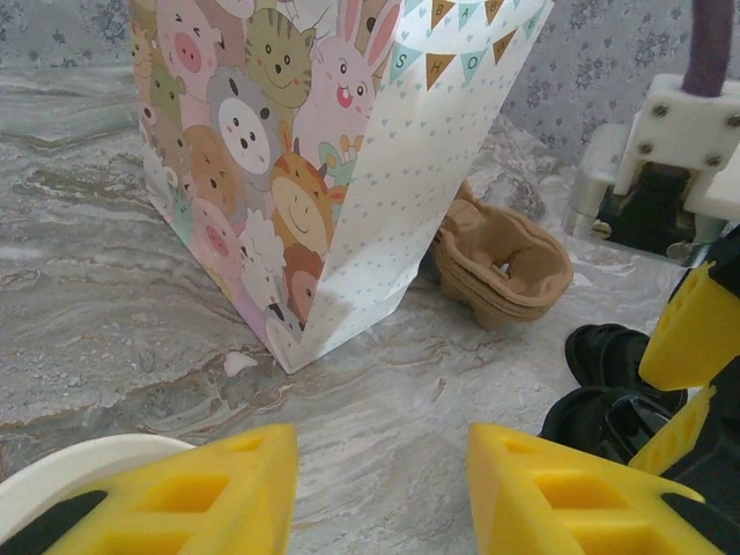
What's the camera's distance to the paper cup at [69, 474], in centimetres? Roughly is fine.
The paper cup at [69, 474] sits about 14 cm away.
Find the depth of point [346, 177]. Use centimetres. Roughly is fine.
Somewhere near 21 cm.
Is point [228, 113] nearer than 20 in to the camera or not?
Yes.
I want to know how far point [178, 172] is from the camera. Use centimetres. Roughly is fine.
Around 33 cm.
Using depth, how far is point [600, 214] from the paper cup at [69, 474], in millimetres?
Around 178 mm, point to point.
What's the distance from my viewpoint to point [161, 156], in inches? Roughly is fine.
13 in, roughly.
